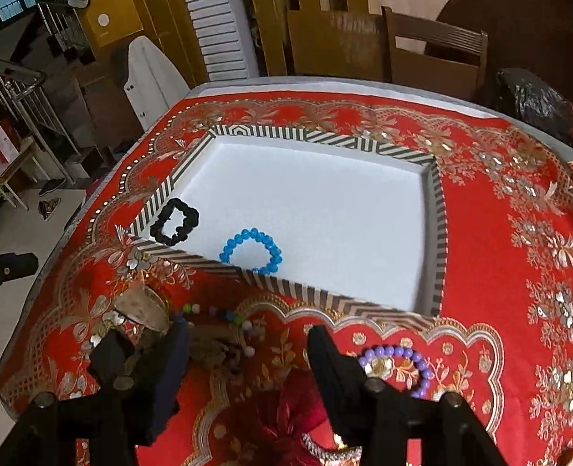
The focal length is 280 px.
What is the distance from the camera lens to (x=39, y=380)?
199 millimetres

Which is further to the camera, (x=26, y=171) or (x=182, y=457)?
(x=26, y=171)

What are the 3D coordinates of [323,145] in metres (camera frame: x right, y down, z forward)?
(0.055, -0.123, 0.380)

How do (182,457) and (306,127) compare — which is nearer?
(182,457)

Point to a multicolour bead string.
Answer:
[213, 313]

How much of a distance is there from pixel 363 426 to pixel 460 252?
0.924 ft

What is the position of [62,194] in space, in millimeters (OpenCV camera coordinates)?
(-1839, -375, 1765)

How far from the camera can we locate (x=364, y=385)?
0.074 m

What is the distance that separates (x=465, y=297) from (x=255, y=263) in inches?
8.97

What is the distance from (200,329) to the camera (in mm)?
238

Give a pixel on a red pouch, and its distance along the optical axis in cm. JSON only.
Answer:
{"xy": [290, 425], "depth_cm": 17.0}

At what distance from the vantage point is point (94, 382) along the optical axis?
20.7 cm

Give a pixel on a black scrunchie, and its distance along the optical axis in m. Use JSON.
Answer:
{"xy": [174, 222], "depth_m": 0.331}

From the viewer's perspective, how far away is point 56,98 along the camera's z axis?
6.150 ft

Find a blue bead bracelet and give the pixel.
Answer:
(252, 251)

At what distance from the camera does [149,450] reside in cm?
16.8

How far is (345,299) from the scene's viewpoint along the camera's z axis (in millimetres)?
218

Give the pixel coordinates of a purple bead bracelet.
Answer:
[395, 368]

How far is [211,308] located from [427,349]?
0.696ft

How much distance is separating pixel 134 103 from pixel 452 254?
1.102 meters

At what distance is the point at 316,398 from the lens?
0.181 m

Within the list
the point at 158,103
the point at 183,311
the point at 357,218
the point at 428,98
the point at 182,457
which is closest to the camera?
the point at 182,457
